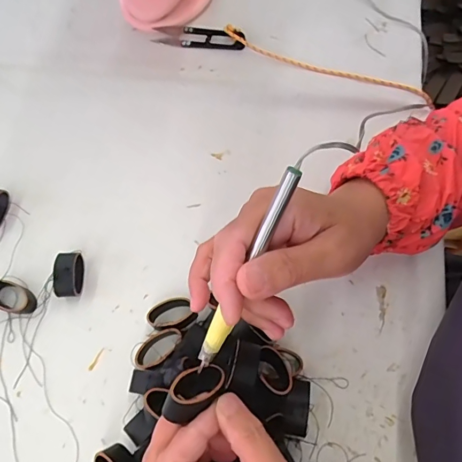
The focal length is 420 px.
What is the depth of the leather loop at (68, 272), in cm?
35.6
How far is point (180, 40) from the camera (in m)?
0.43
